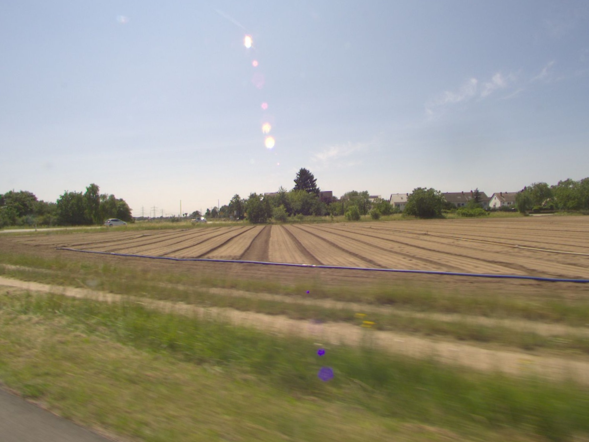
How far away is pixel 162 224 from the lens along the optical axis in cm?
7603

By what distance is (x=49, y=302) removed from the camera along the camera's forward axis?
6.97 m

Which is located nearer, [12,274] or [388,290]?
[388,290]

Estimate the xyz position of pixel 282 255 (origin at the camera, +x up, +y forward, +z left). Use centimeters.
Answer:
(-150, 1784, 55)

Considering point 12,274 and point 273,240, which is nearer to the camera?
point 12,274

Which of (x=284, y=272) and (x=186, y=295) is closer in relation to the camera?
(x=186, y=295)

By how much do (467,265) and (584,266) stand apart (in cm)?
350

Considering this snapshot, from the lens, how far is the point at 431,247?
20.5 m

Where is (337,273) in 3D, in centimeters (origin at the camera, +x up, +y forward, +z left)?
(-155, 1200, -133)

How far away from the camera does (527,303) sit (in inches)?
258

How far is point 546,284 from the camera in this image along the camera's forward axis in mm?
9556

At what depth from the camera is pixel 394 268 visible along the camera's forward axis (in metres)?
12.6

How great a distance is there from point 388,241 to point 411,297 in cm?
1816

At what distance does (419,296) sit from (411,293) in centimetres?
18

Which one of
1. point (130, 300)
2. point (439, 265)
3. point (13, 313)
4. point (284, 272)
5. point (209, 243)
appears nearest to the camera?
point (130, 300)

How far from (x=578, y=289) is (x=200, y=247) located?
64.7 ft

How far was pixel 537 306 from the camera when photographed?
21.1 feet

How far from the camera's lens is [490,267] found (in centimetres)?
1248

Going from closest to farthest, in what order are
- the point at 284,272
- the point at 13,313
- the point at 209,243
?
1. the point at 13,313
2. the point at 284,272
3. the point at 209,243

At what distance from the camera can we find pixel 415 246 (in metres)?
21.7

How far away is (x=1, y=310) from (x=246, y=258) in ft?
33.2

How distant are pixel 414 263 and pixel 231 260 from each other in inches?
275

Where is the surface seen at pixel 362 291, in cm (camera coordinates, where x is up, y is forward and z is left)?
(-140, 811, -142)
